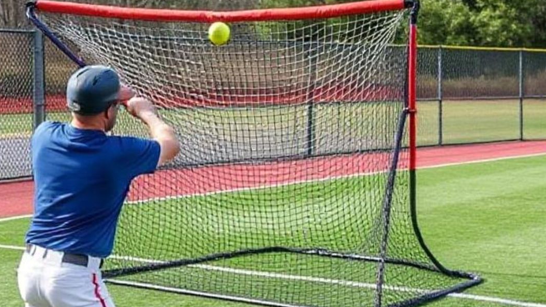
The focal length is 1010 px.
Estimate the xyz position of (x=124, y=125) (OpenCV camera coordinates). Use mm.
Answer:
(-1497, -282, 10250)

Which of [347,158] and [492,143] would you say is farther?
[492,143]

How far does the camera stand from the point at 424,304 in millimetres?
7466

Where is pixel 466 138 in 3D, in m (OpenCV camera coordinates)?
(4.74, -0.37, 24.83)

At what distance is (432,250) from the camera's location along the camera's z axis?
9599 mm

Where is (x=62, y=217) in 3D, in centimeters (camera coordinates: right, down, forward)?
(-91, 28, 443)

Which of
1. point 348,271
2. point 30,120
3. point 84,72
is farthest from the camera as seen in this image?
point 30,120

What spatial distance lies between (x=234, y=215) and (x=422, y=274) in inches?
122

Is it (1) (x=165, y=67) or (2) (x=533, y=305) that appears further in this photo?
(1) (x=165, y=67)

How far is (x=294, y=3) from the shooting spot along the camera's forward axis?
2045 inches

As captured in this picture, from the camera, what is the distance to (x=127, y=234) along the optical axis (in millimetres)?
9921

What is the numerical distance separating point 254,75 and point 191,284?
142 inches

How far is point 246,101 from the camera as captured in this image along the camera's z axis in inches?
427

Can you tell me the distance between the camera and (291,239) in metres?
10.2

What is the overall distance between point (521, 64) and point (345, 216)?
14.9m

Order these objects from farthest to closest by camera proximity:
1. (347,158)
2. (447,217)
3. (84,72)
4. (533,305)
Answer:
(347,158), (447,217), (533,305), (84,72)

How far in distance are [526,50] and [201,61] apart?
16.4 metres

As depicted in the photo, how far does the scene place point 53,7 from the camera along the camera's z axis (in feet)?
28.1

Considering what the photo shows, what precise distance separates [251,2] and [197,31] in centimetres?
4666

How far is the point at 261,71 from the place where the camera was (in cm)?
1089

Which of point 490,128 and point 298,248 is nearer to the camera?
point 298,248

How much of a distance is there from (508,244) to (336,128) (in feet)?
12.4

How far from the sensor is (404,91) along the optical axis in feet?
25.8
